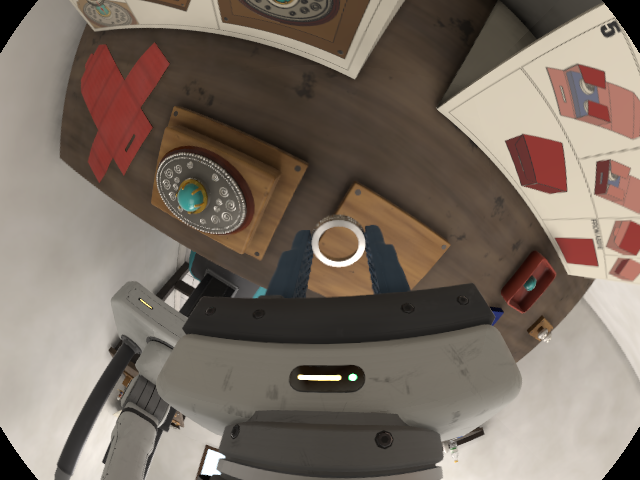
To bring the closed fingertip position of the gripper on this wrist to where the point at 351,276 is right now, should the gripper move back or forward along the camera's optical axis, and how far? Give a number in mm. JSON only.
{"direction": "forward", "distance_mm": 84}

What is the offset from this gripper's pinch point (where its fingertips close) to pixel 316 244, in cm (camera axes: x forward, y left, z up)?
(-0.4, 1.6, -0.4)

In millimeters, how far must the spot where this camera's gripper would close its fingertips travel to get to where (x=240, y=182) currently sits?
93

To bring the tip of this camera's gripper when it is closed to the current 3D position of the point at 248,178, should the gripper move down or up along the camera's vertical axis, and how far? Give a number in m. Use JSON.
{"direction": "up", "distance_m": 0.051}

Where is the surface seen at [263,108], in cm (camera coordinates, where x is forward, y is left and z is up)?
(18.0, 5.3, 12.3)

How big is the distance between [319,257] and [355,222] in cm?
3.7

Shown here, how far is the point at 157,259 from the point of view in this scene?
92.5cm

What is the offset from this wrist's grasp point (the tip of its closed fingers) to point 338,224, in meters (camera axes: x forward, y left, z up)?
(-0.013, 0.001, 0.010)

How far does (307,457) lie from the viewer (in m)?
0.026

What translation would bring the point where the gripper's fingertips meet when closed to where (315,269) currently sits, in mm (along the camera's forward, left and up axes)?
(83, 19, -33)

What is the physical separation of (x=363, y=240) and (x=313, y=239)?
0.035m

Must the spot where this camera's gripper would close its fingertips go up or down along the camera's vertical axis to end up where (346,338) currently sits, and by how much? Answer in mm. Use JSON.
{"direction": "down", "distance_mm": 29}

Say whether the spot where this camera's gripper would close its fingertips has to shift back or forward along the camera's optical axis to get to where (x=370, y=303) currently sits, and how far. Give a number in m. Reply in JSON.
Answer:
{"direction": "back", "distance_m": 0.092}

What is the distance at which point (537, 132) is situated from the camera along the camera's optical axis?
0.105 metres

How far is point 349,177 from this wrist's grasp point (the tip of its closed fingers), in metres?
0.075

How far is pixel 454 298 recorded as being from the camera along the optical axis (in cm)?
6.6

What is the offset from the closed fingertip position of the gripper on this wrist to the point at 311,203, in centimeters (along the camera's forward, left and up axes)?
(5.9, 2.2, 3.6)

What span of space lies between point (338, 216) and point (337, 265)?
3.8cm

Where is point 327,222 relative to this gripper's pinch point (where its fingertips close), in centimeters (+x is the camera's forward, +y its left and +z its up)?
(-1.3, 0.9, 1.1)

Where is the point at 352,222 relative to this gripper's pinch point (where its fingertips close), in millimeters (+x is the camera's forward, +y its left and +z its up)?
(-13, -8, 12)
